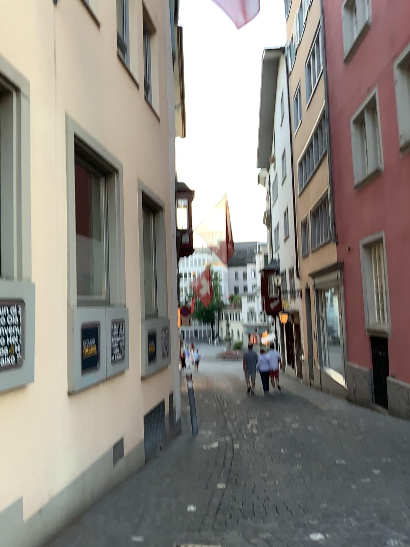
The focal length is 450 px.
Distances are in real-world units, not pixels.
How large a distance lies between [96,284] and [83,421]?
139cm

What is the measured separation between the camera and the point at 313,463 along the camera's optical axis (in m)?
4.87

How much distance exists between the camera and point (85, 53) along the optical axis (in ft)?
15.2

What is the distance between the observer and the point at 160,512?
3.94 m

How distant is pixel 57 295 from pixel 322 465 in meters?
3.27

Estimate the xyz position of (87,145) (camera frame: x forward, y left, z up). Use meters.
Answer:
(4.52, 1.16, 1.22)

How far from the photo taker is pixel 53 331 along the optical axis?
11.7ft

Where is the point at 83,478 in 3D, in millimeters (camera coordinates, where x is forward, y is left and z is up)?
(4039, 1079, -1884)

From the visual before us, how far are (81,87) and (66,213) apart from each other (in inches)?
55.9

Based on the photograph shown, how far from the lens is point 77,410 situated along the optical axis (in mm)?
3955

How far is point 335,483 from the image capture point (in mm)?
4328

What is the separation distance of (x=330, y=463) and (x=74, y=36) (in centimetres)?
505

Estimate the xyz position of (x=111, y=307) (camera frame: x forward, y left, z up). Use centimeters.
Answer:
(497, 102, -44)

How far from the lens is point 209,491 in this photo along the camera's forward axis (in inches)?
173

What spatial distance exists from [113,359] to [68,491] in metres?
1.41

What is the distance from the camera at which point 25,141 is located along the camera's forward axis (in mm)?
3277

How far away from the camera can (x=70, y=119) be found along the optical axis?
4.09 m
